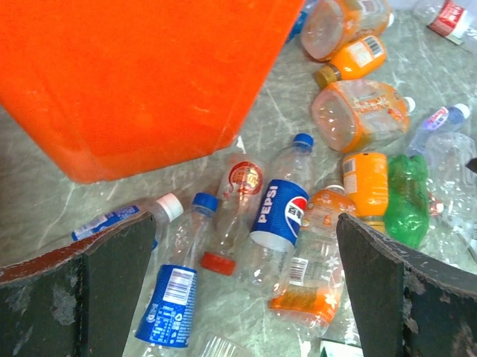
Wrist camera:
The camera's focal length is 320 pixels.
Splitting the image down the middle, would the right piece hold more or less of the green bottle at (406,217) than the left piece?
Answer:
more
If the Pepsi bottle at (266,252) were nudged slightly to the right from the camera's view, would the Pepsi bottle at (266,252) and the orange juice bottle at (360,57) end up further apart or closer together?
Answer:
closer together
To push the Pepsi bottle at (266,252) toward the green bottle at (406,217), should I put my hand on the right or left side of the Pepsi bottle at (266,252), as seen from the camera?
Answer:
left
Between saying the orange juice bottle at (360,57) is on the photo's right and saying it is on the photo's left, which is accurate, the first or the second?
Answer:
the first
Suppose the picture is shown in a mirror. Does the orange bin at (123,78) then appear on the left?
Answer:
no
